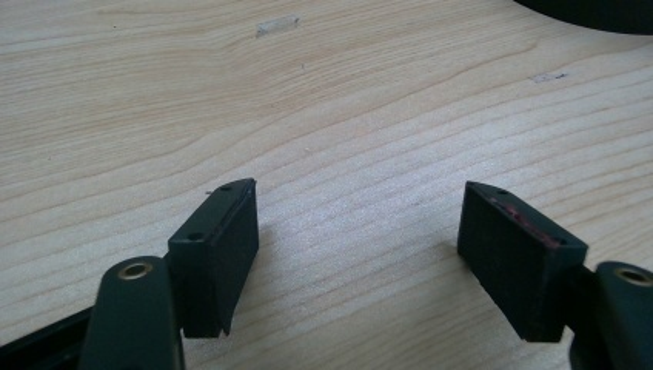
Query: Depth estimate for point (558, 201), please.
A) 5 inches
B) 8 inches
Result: A
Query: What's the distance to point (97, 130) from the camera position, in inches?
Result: 5 inches.
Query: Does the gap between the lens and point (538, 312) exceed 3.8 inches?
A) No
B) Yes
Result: A
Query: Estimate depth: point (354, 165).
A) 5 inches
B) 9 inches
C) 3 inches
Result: A
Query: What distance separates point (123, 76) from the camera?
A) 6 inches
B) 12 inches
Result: A
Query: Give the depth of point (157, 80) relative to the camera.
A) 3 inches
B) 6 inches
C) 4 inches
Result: B
